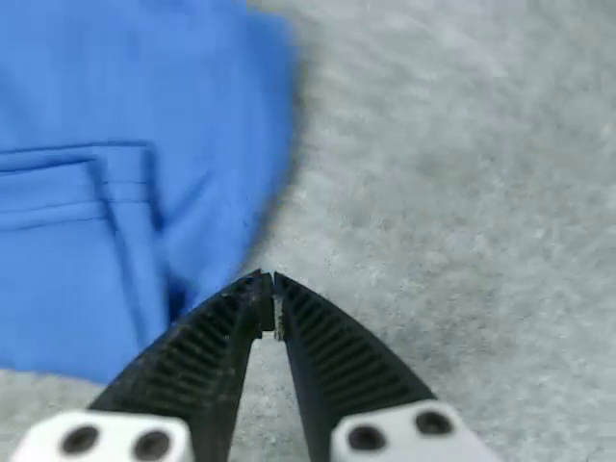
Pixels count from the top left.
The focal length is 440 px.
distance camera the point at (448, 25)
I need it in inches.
6.2 inches.
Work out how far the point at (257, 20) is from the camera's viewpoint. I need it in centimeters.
14.8 centimeters.
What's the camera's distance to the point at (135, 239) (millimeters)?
166 millimeters.
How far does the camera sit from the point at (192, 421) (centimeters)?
7.9 centimeters.
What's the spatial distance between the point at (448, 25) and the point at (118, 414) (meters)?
0.157 meters.
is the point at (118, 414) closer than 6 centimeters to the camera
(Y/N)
N.
